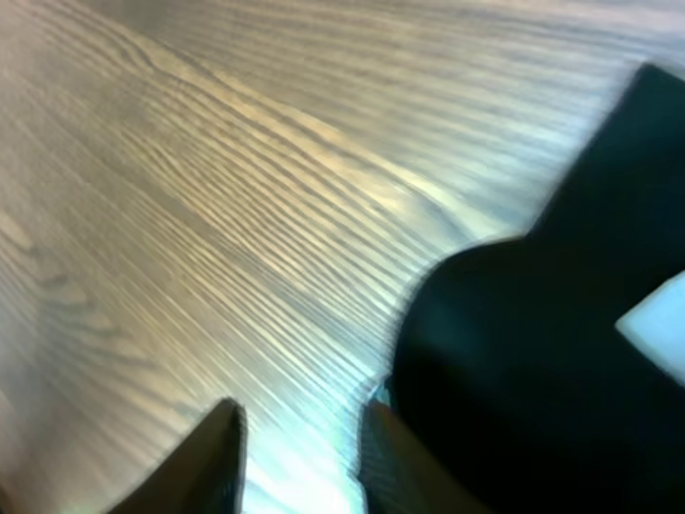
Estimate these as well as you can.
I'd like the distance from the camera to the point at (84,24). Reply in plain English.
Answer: Depth: 28.1 centimetres.
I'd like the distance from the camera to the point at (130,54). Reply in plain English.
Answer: Depth: 26.5 centimetres.
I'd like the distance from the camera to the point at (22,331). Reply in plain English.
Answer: Depth: 31.9 centimetres.
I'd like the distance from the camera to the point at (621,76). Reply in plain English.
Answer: Depth: 16.8 centimetres.
